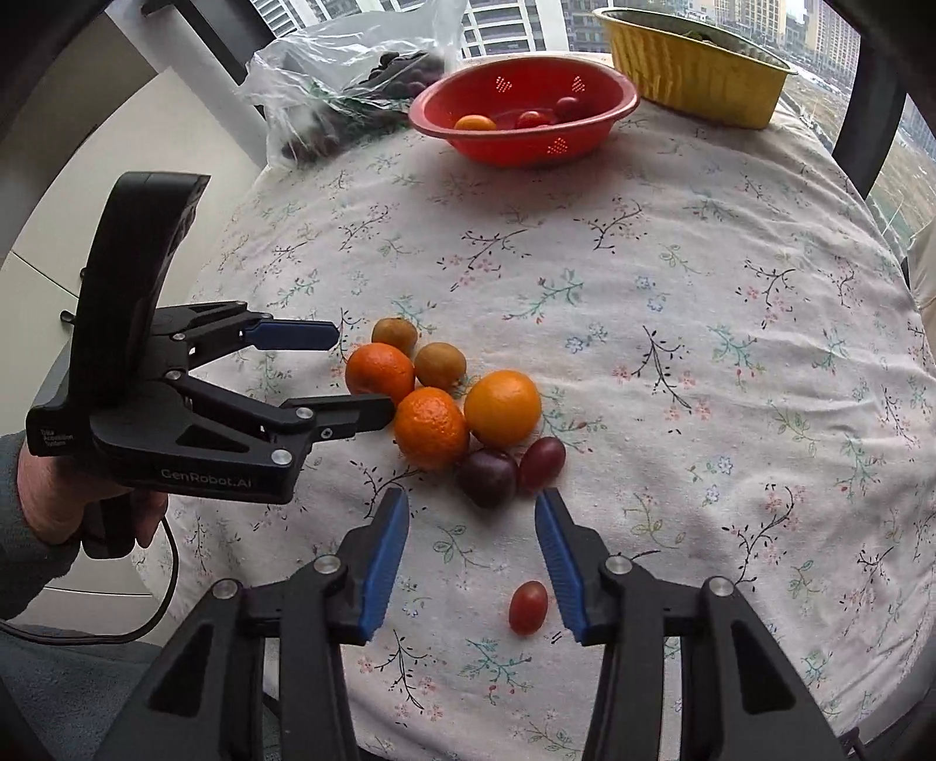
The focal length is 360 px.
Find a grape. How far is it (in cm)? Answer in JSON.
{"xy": [544, 460], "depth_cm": 15.9}
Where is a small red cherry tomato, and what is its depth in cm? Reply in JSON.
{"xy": [531, 600], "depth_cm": 14.5}
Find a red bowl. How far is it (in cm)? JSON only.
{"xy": [433, 109], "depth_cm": 24.7}
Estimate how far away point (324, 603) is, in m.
0.066
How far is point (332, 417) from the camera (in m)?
0.142
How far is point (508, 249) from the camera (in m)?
0.222
